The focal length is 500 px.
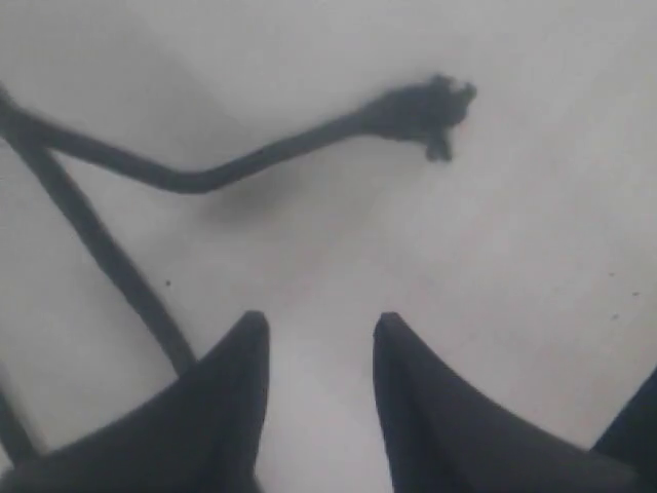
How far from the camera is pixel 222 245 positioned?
160 mm

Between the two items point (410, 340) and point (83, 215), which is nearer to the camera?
point (410, 340)

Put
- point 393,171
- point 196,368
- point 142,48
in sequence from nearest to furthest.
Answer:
1. point 196,368
2. point 142,48
3. point 393,171

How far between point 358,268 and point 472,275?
45mm

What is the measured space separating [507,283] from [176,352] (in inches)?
4.75

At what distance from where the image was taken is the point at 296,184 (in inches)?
6.43

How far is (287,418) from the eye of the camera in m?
0.170

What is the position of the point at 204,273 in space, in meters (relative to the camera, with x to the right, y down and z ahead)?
(-0.038, 0.016, 0.160)

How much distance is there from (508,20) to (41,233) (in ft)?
0.543

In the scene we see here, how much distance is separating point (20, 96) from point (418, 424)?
138mm

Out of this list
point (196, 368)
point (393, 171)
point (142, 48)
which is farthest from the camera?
point (393, 171)

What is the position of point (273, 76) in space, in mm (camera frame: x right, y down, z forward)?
(-16, -46, 157)

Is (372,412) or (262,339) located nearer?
(262,339)

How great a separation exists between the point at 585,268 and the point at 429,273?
0.221 feet

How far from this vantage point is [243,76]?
0.508ft

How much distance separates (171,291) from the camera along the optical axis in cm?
15.8

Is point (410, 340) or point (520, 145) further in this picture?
point (520, 145)

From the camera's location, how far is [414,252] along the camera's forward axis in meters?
0.178

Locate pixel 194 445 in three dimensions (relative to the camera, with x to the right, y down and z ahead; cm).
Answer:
(-1.6, 2.7, 6.2)

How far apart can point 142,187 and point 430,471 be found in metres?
0.119

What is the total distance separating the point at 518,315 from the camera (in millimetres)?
193

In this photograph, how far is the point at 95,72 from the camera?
14.6cm

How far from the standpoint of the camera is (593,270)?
0.201m
